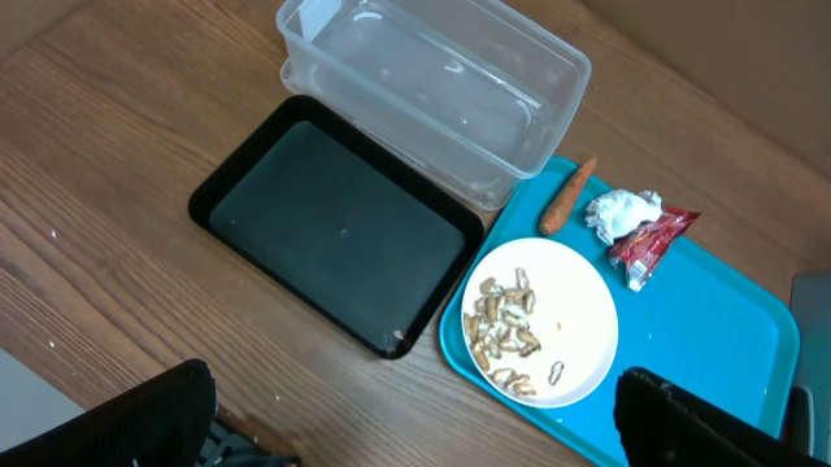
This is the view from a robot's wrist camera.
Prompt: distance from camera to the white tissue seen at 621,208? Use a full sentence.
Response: The white tissue seen at 621,208 is at a depth of 50.9 centimetres.

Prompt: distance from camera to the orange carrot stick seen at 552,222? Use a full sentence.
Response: The orange carrot stick seen at 552,222 is at a depth of 50.1 centimetres.

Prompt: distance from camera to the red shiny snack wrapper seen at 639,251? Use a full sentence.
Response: The red shiny snack wrapper seen at 639,251 is at a depth of 51.1 centimetres.

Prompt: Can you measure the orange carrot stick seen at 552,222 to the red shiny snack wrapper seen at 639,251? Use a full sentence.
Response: The distance of the orange carrot stick seen at 552,222 from the red shiny snack wrapper seen at 639,251 is about 11.6 centimetres.

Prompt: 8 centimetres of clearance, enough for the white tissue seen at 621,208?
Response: yes

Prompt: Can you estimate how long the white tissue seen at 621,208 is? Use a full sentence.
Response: The true length of the white tissue seen at 621,208, not its pixel size, is 8.6 centimetres.

